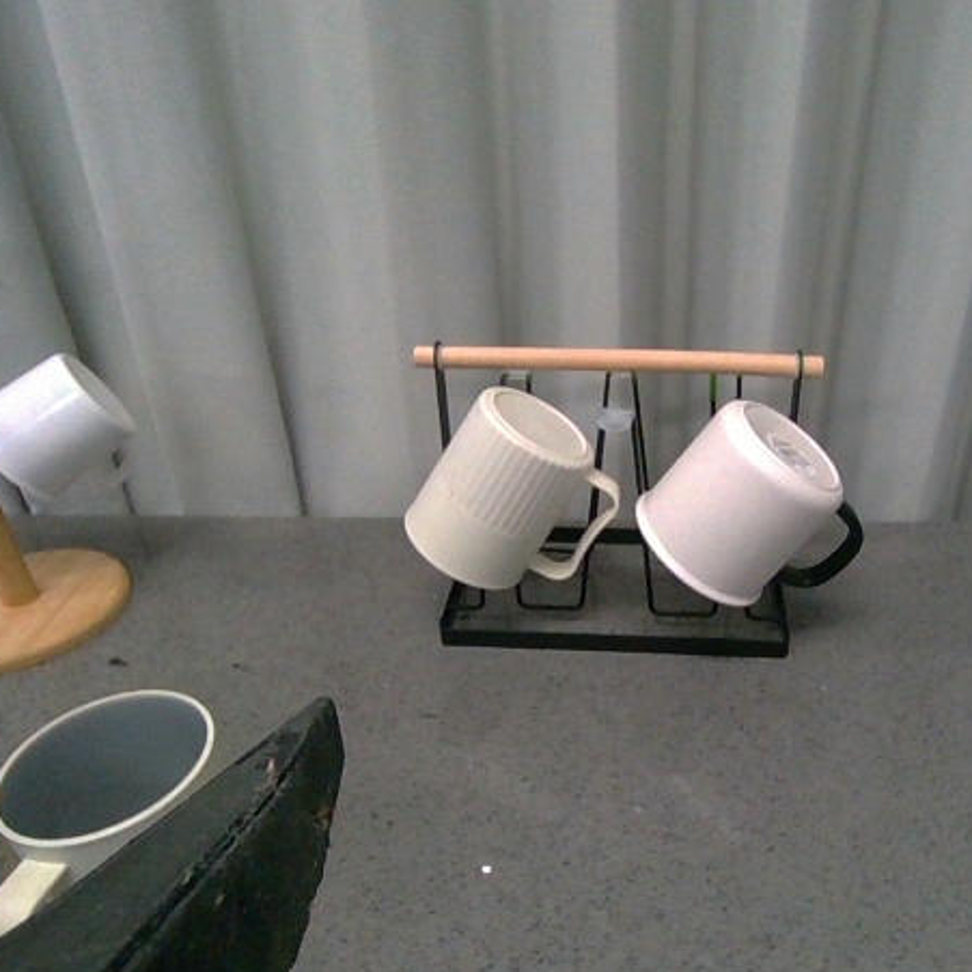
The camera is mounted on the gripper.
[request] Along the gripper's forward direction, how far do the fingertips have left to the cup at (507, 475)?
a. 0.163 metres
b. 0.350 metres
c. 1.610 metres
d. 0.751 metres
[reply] b. 0.350 metres
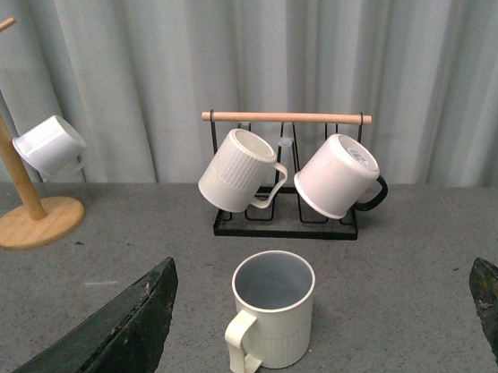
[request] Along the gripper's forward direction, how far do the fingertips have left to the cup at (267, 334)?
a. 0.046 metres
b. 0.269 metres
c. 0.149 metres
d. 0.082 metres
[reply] c. 0.149 metres
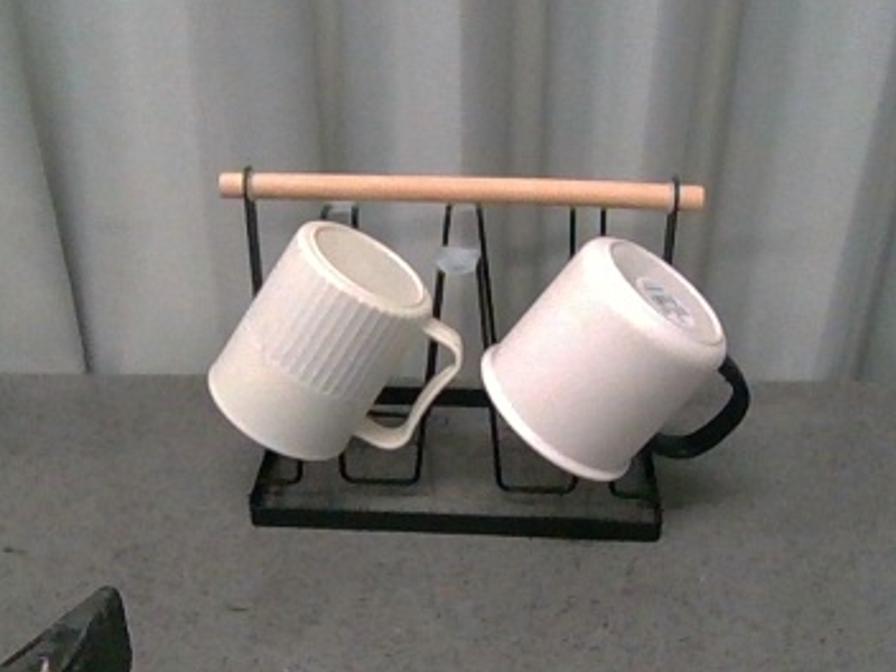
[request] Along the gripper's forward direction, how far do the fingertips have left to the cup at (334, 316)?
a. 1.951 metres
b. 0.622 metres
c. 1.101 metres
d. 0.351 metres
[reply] d. 0.351 metres
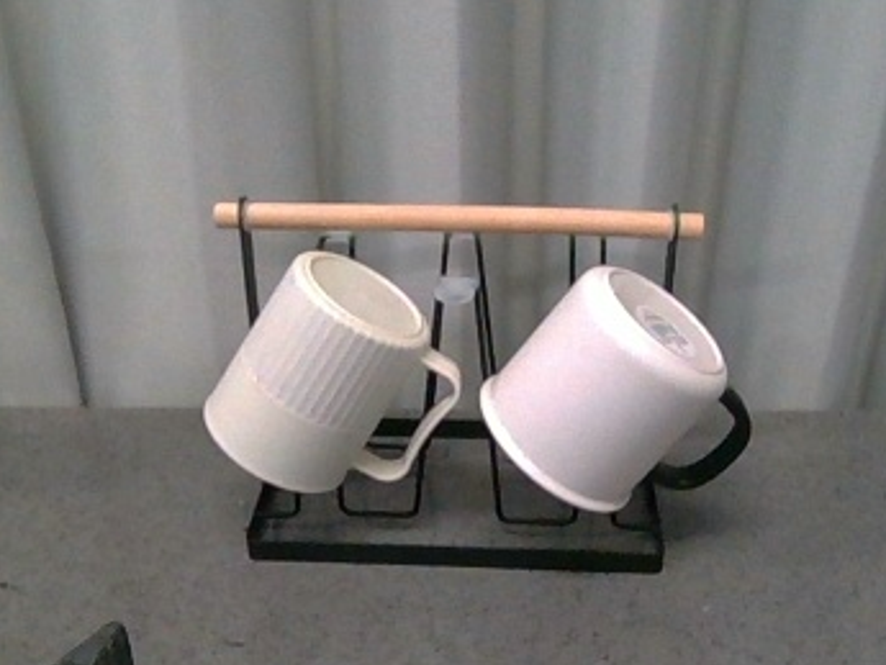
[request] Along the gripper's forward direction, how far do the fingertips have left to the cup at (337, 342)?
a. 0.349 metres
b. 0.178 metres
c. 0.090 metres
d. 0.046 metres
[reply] a. 0.349 metres
